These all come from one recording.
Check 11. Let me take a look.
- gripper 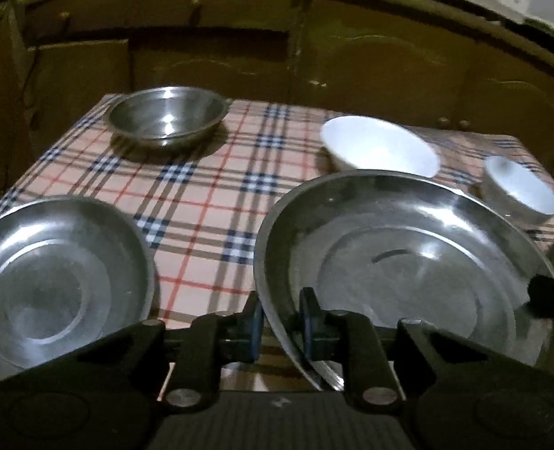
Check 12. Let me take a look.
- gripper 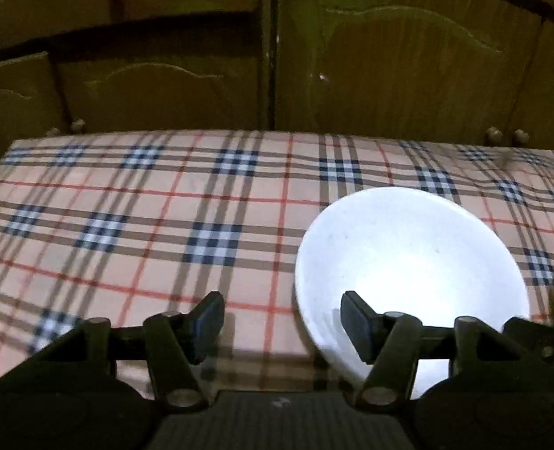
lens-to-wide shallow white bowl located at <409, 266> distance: 21.4 cm.
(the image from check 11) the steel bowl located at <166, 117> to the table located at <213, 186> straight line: 15.7 cm.
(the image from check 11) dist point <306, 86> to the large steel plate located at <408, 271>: 55.7 cm.
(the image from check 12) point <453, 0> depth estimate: 30.5 cm.
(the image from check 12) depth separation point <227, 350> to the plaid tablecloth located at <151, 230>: 6.1 cm.
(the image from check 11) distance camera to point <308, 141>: 45.7 cm.
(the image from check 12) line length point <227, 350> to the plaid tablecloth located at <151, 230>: 11.7 cm.
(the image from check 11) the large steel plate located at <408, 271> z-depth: 21.0 cm.
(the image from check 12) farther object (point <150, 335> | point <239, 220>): Point <239, 220>.
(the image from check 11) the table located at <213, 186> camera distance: 36.4 cm.
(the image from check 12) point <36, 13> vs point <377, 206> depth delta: 12.5 cm.
